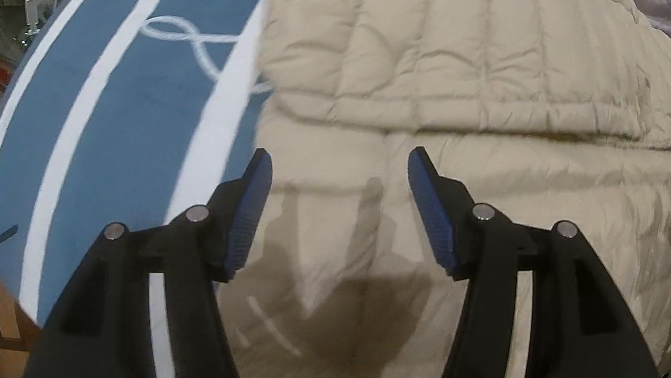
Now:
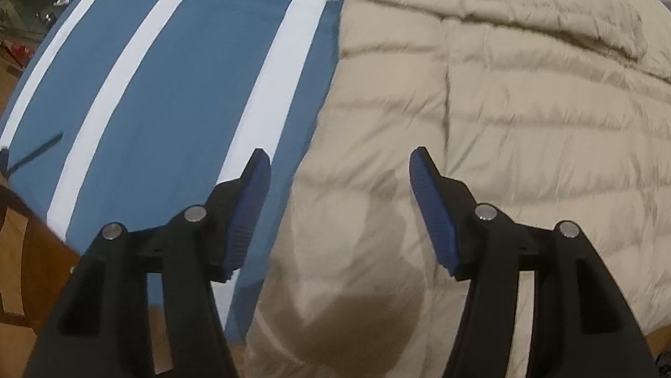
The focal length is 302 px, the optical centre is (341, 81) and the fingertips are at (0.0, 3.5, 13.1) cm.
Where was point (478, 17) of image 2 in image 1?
[437, 128]
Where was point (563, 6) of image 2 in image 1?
[557, 96]
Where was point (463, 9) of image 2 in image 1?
[416, 119]
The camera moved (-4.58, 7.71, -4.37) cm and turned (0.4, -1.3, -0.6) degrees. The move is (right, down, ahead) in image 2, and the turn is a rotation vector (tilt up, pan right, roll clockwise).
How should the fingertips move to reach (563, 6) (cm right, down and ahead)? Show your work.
Same point in image 1: (557, 96)
Lens distortion: too large to triangulate
Depth by eye ≈ 20.8 cm
Right of the camera ≈ 19.7 cm
Down from the camera ≈ -6.6 cm
Offset = (right, down, depth) − fingertips = (19.7, -6.6, 20.8) − (0.0, 3.5, 13.1) = (19.7, -10.1, 7.7) cm
Between the fingers? no
